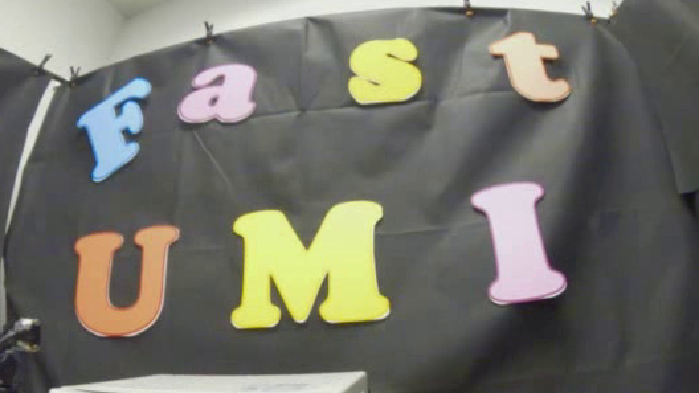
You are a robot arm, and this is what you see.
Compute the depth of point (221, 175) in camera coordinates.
It's about 1031 millimetres away.
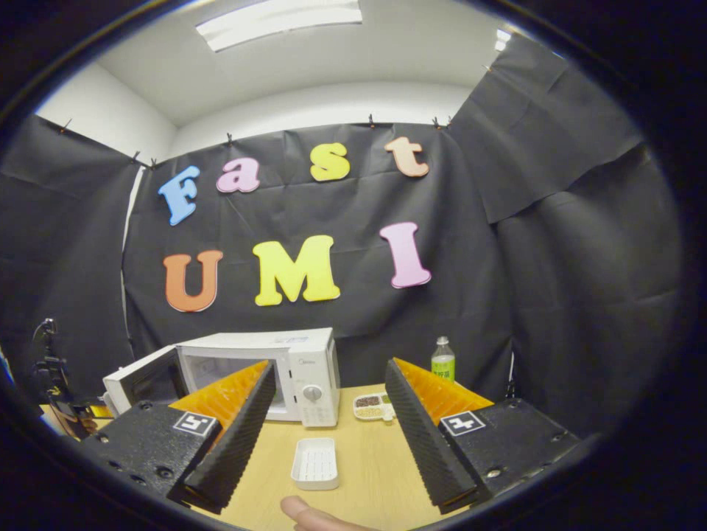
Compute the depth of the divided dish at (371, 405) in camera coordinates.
It's about 530 millimetres away.
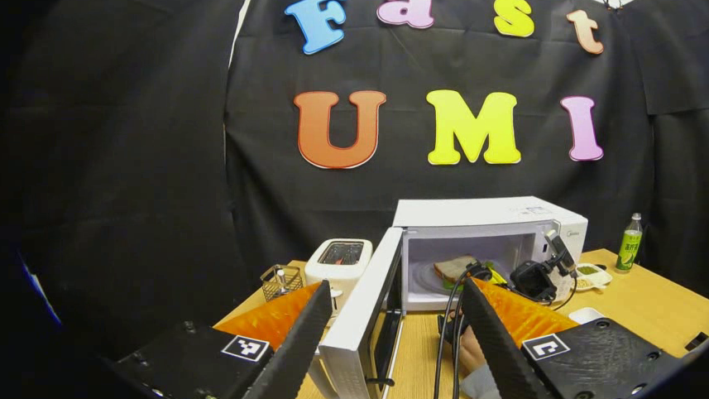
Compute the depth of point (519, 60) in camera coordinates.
It's about 696 millimetres away.
